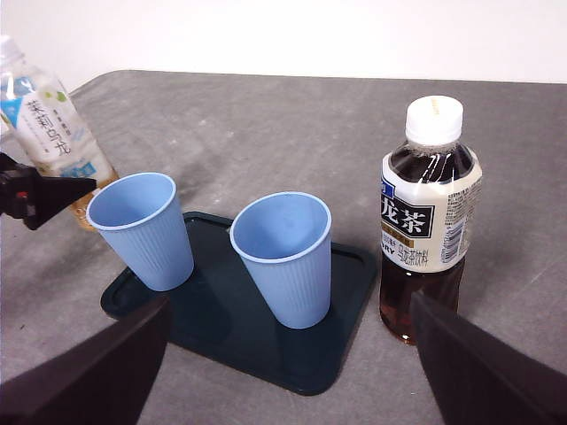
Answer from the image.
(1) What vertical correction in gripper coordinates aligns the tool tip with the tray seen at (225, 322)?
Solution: down by 167 millimeters
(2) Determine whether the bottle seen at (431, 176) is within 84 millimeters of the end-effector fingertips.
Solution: no
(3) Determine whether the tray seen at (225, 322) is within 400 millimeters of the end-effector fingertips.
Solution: yes
